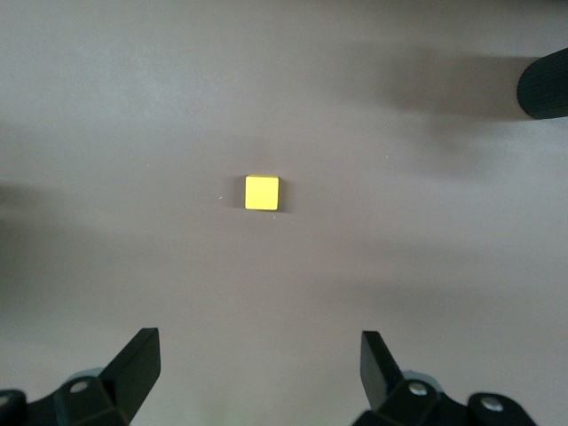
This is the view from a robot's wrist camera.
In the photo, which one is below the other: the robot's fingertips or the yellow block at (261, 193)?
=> the robot's fingertips
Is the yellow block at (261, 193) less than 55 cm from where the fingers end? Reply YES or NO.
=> YES
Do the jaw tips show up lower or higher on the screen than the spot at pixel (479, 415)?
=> higher
